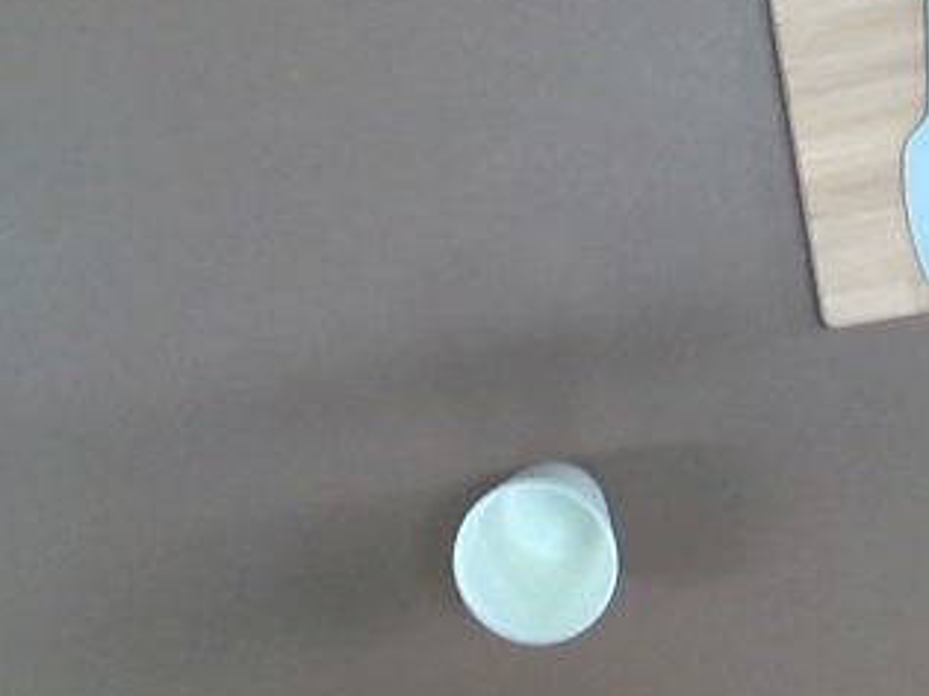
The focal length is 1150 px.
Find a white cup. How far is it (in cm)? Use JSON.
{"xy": [535, 550], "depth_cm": 55.6}
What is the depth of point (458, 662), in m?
0.622
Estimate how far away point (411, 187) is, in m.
0.579
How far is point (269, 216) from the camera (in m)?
0.586
